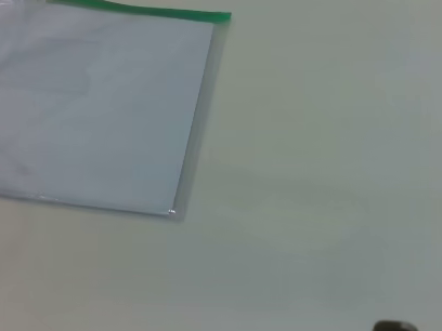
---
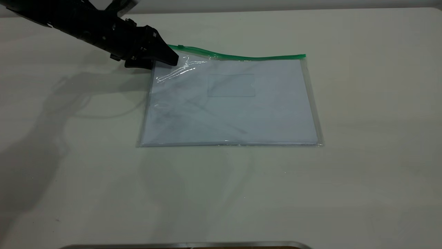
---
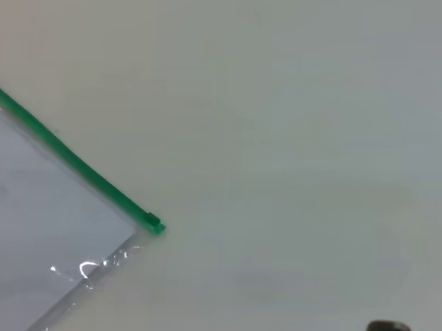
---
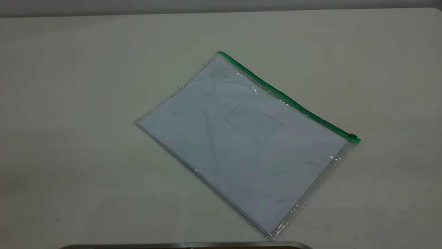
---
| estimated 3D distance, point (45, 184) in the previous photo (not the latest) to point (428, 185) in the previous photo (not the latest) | 31 cm |
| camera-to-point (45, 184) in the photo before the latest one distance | 54 cm |
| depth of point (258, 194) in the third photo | 54 cm |
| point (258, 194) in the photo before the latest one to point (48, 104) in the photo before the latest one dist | 20 cm |
